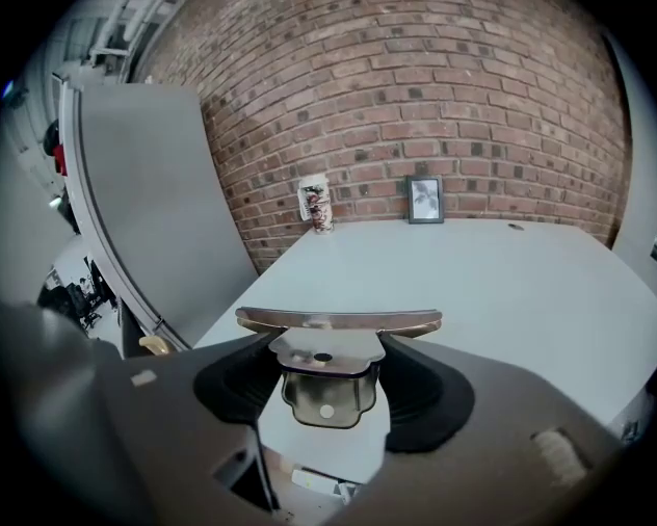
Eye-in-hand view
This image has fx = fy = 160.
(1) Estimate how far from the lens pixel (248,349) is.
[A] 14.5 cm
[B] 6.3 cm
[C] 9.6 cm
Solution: [B]
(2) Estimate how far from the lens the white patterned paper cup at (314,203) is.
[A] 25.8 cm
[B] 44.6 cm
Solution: [B]
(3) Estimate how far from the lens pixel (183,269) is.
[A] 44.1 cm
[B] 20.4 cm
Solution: [A]
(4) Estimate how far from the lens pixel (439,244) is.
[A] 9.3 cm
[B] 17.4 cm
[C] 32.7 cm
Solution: [C]
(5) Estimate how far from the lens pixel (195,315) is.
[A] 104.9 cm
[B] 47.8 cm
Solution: [B]
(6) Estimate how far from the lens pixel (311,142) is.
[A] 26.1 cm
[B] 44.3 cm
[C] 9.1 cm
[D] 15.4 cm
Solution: [B]
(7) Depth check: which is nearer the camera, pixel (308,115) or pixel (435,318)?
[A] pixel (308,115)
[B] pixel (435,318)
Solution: [B]
